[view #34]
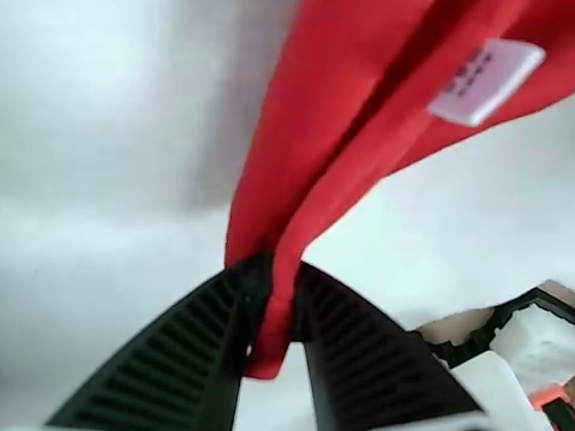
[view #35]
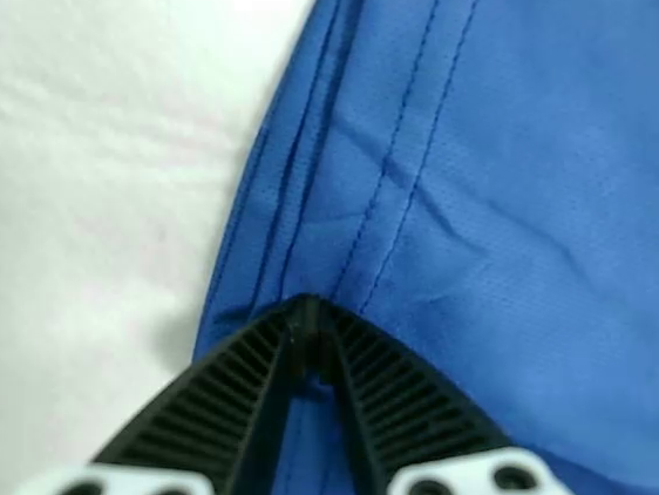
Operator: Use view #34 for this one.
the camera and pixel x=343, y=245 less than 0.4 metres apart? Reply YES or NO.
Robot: YES.
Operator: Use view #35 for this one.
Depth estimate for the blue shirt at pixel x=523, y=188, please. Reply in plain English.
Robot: Looks like 0.114 metres.
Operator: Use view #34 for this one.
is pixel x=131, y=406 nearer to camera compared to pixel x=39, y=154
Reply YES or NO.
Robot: YES.
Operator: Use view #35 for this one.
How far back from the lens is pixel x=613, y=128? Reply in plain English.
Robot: That's 0.110 metres.
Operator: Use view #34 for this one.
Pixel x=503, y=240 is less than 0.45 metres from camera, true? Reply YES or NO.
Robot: YES.
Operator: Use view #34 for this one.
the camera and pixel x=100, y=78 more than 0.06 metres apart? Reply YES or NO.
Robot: YES.
